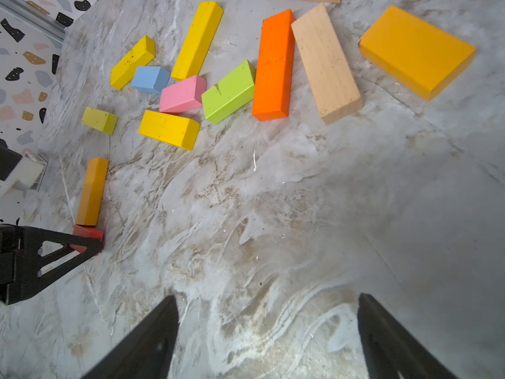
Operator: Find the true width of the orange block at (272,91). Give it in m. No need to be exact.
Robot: 0.03
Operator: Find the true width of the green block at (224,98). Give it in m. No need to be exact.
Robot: 0.03
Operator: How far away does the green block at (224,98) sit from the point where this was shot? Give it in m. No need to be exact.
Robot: 0.21
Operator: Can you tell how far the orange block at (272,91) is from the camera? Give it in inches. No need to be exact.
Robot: 7
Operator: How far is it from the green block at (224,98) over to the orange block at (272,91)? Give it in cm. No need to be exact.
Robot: 5
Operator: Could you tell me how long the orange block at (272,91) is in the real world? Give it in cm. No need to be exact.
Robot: 9
